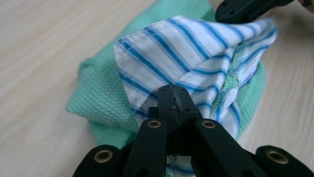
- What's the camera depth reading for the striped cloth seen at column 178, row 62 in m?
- Approximately 0.101 metres.
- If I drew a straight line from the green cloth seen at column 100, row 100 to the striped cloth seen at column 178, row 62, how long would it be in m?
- Approximately 0.054 metres.
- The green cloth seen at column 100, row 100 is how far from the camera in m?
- Approximately 0.100 metres.
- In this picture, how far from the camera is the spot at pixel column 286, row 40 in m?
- Approximately 0.192 metres.
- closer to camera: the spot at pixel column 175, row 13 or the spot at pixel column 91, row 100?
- The spot at pixel column 91, row 100.
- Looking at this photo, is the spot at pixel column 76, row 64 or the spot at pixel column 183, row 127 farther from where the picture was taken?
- The spot at pixel column 76, row 64.
